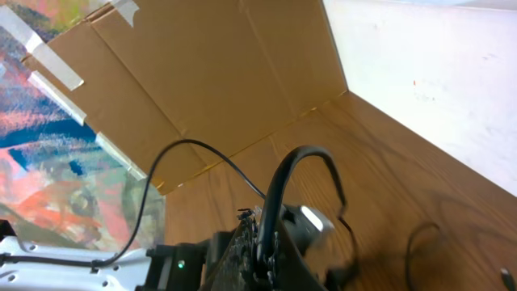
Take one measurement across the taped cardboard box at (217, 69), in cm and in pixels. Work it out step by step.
Actual size ≈ 84.3 cm
Edge pixels: (71, 98), (334, 46)
Apparent size = sqrt((334 - 71)^2 + (98 - 46)^2) = 268 px
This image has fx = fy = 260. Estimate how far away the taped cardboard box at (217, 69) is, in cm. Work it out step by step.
Distance from the camera = focal length * actual size / apparent size = 260 * 84.3 / 268 = 81.8 cm
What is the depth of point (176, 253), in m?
0.334
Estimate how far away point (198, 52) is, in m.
0.788
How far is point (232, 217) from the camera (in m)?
0.780
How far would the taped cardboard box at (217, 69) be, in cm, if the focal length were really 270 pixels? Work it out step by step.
Distance from the camera = focal length * actual size / apparent size = 270 * 84.3 / 268 = 84.9 cm
